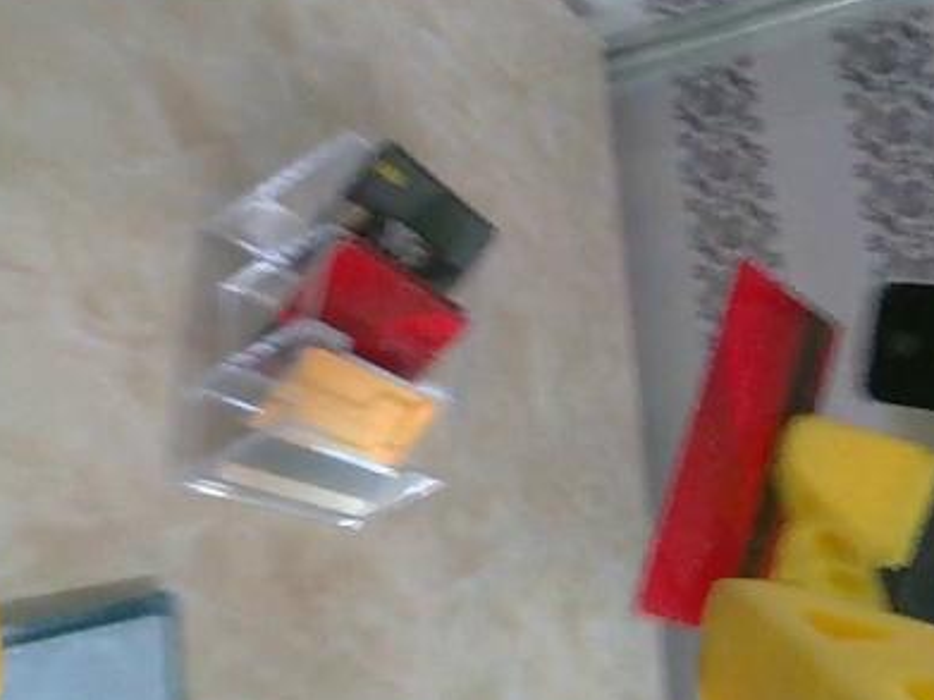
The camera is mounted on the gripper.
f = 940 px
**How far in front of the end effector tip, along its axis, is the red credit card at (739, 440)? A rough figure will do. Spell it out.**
Twelve centimetres

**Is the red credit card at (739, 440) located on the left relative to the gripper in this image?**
No

